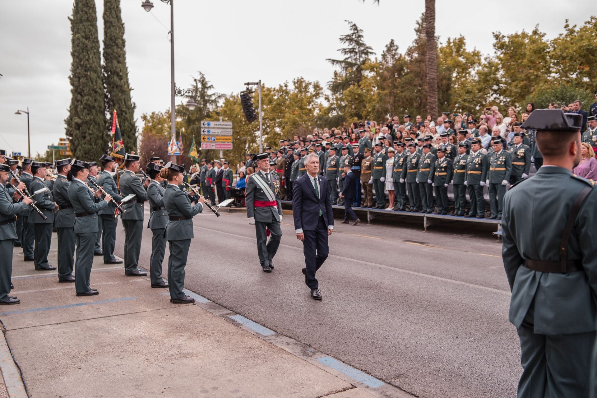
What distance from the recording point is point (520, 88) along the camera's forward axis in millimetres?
41031

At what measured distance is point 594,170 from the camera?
37.8 feet

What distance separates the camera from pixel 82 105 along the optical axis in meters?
45.2

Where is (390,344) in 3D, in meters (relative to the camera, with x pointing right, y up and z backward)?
(1.00, -1.57, -5.73)

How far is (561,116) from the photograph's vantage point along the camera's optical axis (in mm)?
3041

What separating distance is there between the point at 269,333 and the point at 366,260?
505cm

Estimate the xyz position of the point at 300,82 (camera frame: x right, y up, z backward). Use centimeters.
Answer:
(25, 1247, -5666)

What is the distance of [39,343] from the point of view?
18.8 ft

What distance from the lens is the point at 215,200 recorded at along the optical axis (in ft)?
103

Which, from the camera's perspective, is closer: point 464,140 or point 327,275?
point 327,275

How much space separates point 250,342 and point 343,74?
47.5 m

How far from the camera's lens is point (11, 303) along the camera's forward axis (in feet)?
24.5

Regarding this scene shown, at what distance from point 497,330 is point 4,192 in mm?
6683

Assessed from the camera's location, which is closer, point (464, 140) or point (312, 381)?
point (312, 381)

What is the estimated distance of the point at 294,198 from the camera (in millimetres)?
7895

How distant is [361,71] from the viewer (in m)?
50.0

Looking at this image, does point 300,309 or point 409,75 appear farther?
point 409,75

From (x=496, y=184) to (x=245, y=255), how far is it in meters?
6.92

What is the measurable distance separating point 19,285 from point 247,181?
4.44 metres

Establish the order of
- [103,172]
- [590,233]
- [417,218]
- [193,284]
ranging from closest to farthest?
[590,233]
[193,284]
[103,172]
[417,218]

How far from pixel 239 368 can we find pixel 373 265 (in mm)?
5689

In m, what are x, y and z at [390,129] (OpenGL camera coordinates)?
(3.51, 2.67, -20.16)

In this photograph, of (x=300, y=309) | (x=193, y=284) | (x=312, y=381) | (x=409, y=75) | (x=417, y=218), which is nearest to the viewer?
(x=312, y=381)
